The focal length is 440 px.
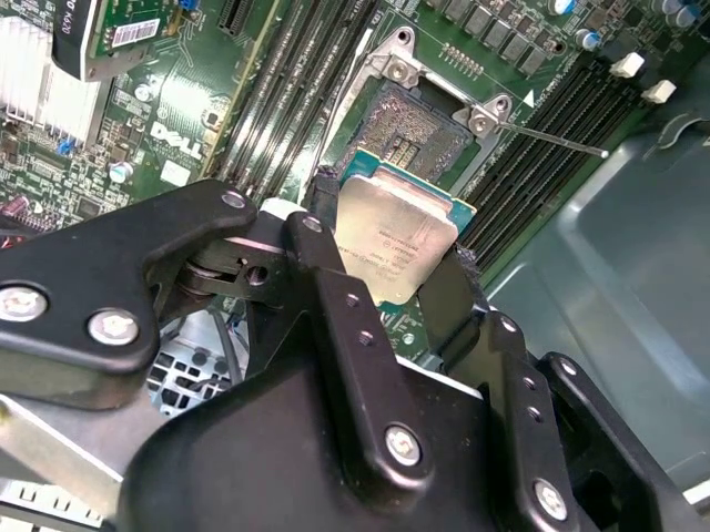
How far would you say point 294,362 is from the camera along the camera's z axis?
0.247ft

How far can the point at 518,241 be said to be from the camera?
0.810 feet

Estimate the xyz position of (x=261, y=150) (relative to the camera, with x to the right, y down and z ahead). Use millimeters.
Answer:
(-46, -56, 219)

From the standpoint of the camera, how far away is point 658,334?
15.8cm

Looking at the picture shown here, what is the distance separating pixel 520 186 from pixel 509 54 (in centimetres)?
6.6

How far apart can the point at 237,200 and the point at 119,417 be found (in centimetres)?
5.8

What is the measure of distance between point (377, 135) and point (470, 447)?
167 millimetres

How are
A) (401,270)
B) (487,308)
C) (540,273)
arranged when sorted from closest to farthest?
(487,308) → (401,270) → (540,273)

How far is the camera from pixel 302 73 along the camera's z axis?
20.0cm

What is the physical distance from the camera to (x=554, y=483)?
0.229 feet

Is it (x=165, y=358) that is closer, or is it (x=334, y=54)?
(x=334, y=54)

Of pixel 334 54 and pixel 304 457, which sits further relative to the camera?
pixel 334 54

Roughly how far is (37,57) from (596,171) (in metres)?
0.271

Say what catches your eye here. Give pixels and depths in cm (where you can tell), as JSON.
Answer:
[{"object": "retention lever", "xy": [555, 139]}, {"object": "cpu", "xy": [399, 233], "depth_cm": 14.5}, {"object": "socket", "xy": [416, 133], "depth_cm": 21.4}]

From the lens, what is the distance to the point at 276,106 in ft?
0.680

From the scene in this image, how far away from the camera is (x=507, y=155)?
0.219m

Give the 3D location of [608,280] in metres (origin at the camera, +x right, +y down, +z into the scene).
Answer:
(0.111, 0.007, 0.190)

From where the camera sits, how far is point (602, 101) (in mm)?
203
